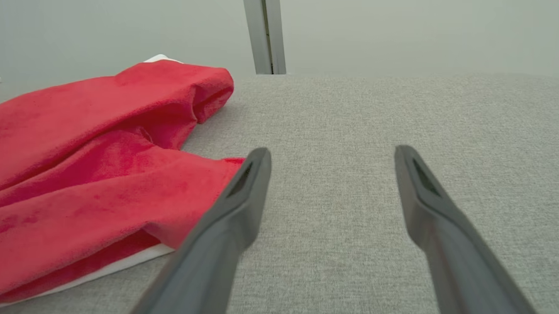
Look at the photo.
(1) Depth to the garment seen at (57, 157), please.
(A) 24 cm
(B) 17 cm
Solution: A
(2) Please tell me the depth of the surface at (547, 78) as seen from the camera.
(A) 23 cm
(B) 66 cm
(C) 14 cm
(D) 39 cm
Solution: D
(3) Tell me how far it is between the surface at (363, 14) and the garment seen at (57, 157).
(A) 13 cm
(B) 61 cm
(C) 28 cm
Solution: B
(4) What is the distance between the camera and the surface at (497, 110)?
(A) 18 cm
(B) 56 cm
(C) 100 cm
(D) 31 cm
Solution: D
